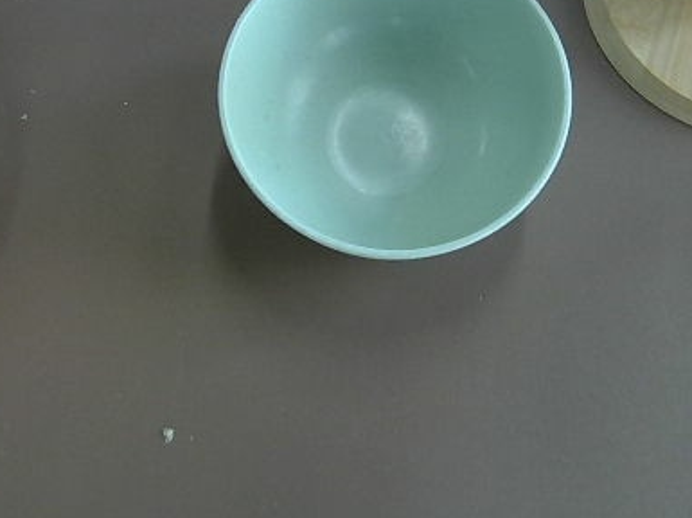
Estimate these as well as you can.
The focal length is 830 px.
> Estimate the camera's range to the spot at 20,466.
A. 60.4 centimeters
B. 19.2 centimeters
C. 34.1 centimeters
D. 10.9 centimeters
C.
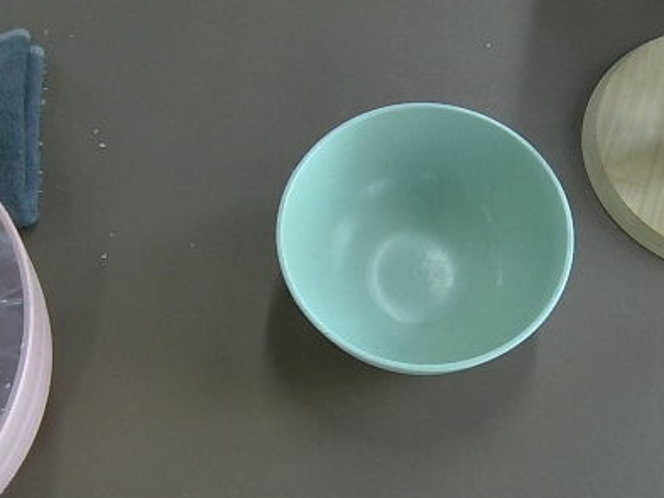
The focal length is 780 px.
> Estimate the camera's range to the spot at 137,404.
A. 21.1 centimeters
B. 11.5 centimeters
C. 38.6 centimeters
C.
